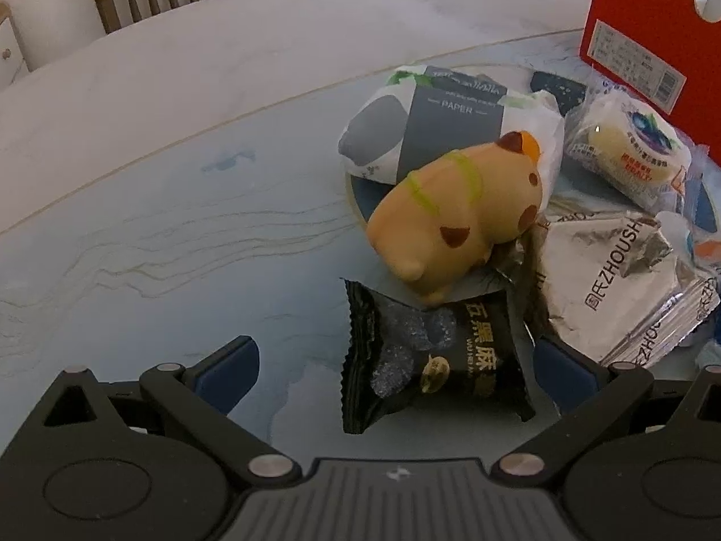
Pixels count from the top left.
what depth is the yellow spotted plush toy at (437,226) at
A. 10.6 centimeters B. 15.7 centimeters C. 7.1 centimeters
B
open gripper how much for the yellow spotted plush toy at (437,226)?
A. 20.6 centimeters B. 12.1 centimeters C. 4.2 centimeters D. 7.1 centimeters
C
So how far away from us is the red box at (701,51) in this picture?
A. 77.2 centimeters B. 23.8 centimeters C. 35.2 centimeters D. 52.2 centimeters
B
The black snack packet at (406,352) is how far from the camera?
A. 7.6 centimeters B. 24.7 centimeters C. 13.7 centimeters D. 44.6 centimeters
C
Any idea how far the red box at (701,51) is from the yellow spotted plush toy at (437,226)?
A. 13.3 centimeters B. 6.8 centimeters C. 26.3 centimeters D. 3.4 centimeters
C
